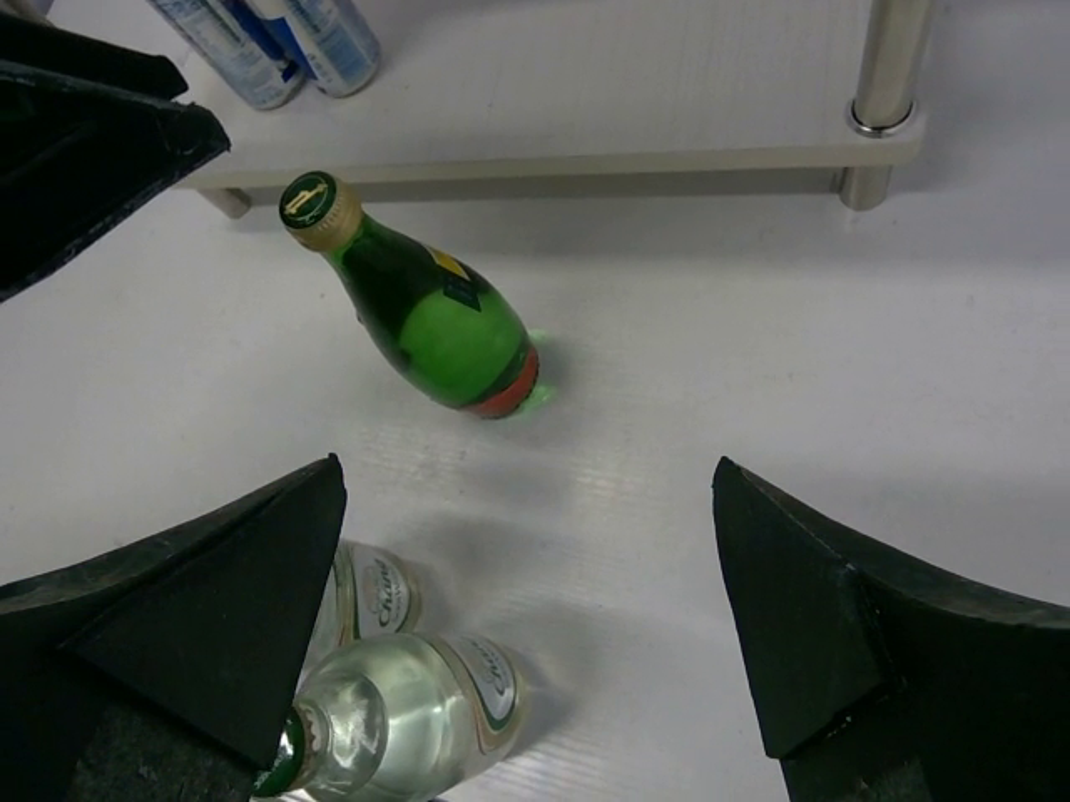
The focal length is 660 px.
How broad is the green bottle near 437,318?
A) 1.9 in
B) 1.3 in
A
the depth at the small bottle near 403,717?
A) 9.1 in
B) 4.3 in
A
So how far away from us is the can near 224,32 in this picture?
A) 15.6 in
B) 64.0 in
C) 31.6 in
D) 7.7 in
A
Report the depth value at the shelf leg near 886,107.
A) 11.7 in
B) 4.1 in
C) 6.9 in
D) 19.6 in
A
Find the depth of the green bottle near 437,318.
A) 11.6 in
B) 6.3 in
C) 3.4 in
D) 1.9 in
A
